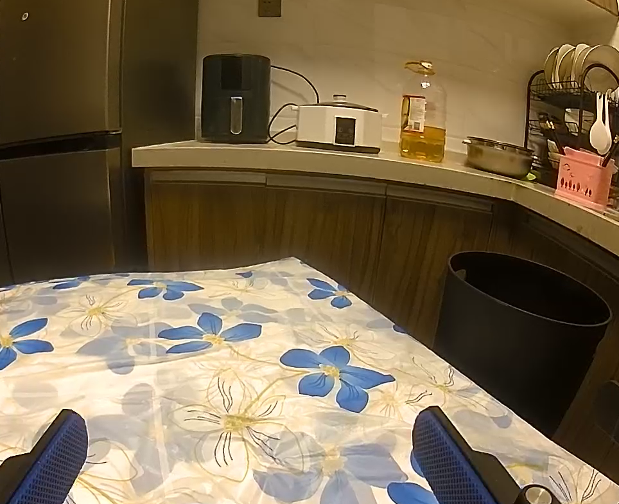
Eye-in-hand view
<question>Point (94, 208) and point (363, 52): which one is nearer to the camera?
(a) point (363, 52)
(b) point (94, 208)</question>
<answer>b</answer>
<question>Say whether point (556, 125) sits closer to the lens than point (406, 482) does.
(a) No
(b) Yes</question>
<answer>a</answer>
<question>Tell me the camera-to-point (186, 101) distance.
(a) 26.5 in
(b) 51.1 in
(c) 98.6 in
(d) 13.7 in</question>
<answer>b</answer>
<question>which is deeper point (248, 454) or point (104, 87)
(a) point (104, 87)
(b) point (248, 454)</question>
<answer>a</answer>
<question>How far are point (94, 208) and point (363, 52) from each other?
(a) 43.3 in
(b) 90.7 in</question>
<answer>a</answer>
